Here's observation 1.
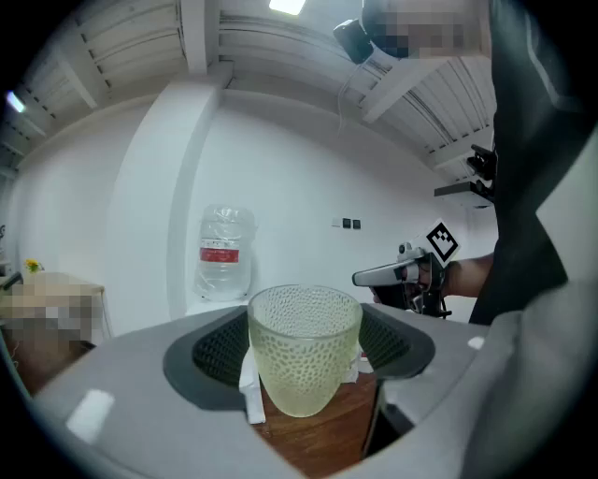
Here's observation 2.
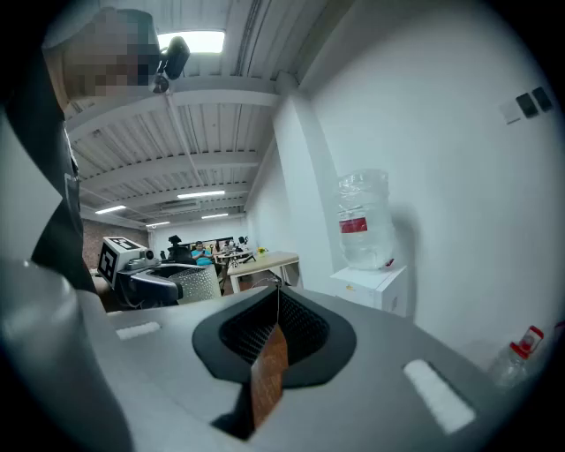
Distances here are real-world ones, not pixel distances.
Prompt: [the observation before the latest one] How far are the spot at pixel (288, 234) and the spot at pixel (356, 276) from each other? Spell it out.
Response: ninety-eight centimetres

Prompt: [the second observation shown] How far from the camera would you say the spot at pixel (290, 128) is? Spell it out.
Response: one hundred eleven centimetres

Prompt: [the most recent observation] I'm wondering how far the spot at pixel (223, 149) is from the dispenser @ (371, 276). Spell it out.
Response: two hundred seventy-four centimetres

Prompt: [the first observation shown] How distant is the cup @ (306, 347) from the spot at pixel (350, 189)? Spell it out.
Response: one hundred seventy-seven centimetres

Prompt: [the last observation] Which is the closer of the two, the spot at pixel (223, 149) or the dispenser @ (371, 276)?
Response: the dispenser @ (371, 276)

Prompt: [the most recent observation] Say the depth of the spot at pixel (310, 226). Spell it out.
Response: one hundred eight centimetres

